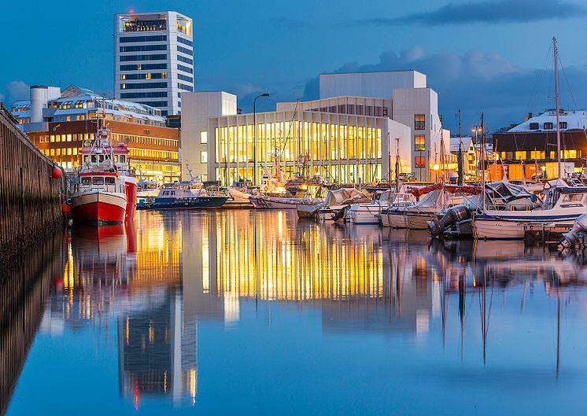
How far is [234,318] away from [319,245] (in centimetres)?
2429

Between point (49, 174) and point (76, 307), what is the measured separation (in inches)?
2031

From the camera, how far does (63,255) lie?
39.4 m

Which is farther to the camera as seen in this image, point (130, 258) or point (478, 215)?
point (478, 215)

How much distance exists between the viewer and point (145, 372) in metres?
15.3

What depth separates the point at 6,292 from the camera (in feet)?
80.7

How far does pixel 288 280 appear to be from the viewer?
94.1 feet

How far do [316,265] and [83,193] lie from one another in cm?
3880

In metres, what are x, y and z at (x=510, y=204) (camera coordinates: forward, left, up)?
(49.16, -11.70, 0.21)

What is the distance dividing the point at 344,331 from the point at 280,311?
10.8 ft

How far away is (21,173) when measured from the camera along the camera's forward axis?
40562mm

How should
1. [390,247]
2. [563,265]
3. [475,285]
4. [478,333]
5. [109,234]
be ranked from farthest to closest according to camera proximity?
1. [109,234]
2. [390,247]
3. [563,265]
4. [475,285]
5. [478,333]

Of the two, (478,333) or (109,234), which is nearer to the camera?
(478,333)

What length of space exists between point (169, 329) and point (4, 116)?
59.0 feet

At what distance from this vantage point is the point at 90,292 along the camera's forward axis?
25.9 meters

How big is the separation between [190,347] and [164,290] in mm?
8991

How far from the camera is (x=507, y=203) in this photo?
165 ft

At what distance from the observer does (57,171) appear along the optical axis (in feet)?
241

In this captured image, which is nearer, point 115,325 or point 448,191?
point 115,325

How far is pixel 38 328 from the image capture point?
64.5ft

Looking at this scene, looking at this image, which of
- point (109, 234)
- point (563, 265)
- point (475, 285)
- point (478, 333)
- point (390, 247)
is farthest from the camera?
point (109, 234)

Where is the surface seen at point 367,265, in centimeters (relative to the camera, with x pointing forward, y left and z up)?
(3400, -275, -215)

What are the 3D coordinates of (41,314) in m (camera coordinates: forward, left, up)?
(21.66, 6.00, -2.53)
